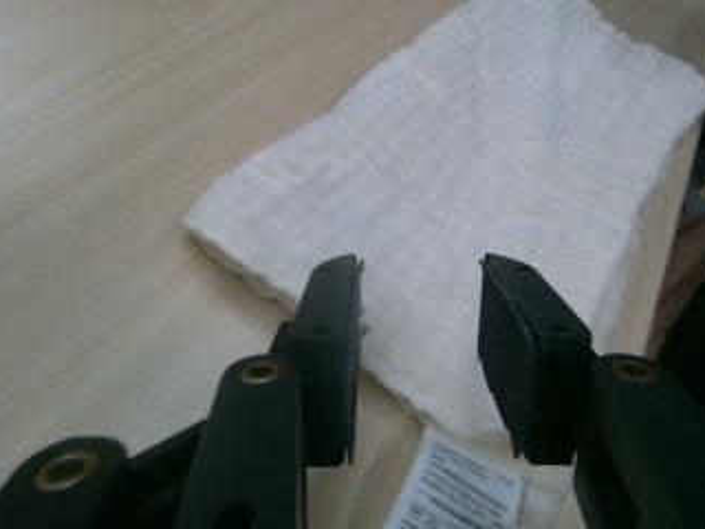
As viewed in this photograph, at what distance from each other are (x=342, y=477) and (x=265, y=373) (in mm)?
72

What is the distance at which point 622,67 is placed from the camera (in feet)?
0.93

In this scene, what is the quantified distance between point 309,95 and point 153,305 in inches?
4.41

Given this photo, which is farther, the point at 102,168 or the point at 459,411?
the point at 102,168

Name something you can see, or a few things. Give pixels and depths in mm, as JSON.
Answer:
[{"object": "white care label", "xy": [459, 486], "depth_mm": 135}]

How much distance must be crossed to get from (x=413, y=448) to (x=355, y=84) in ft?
0.48

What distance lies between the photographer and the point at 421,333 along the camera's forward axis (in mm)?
155

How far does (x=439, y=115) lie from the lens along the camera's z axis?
0.704ft

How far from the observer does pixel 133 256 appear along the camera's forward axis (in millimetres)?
151

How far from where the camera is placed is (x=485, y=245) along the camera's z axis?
0.18 meters

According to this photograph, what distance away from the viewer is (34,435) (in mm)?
121

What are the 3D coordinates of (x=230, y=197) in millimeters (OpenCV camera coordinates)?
(-40, -22, 161)

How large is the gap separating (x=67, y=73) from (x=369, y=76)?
0.384 ft

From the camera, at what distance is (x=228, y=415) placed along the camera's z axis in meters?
0.06

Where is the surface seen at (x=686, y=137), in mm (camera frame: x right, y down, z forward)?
(189, -72, 260)

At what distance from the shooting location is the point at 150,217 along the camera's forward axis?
159mm

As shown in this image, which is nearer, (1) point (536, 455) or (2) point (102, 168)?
(1) point (536, 455)

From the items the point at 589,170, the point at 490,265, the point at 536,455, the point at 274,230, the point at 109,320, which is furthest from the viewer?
the point at 589,170
